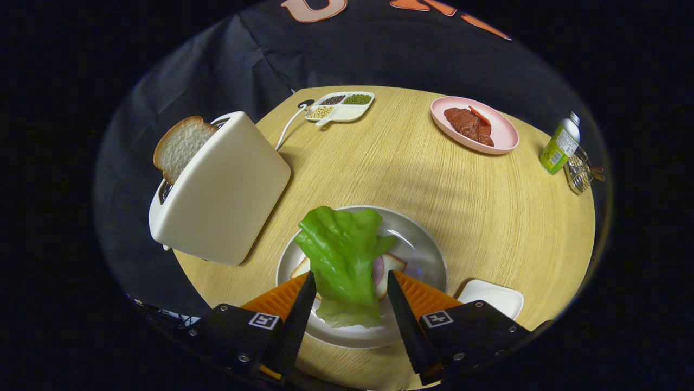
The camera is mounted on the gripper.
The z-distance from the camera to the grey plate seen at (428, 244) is 17.7 cm.
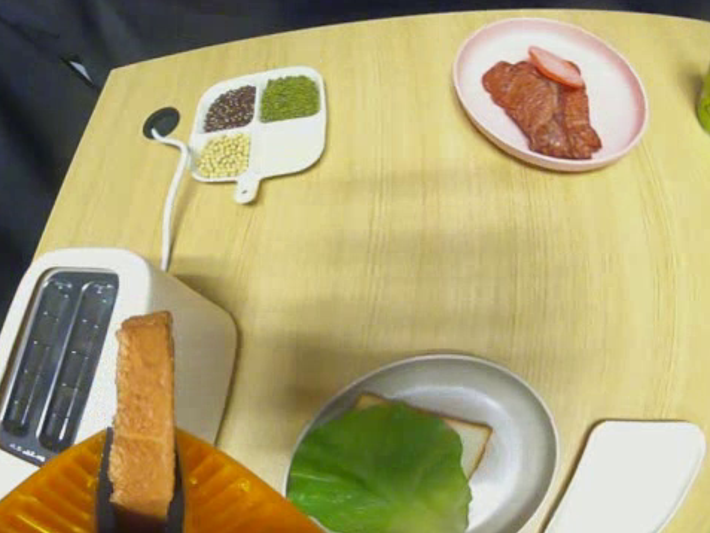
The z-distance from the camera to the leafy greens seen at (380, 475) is 31.8 cm.
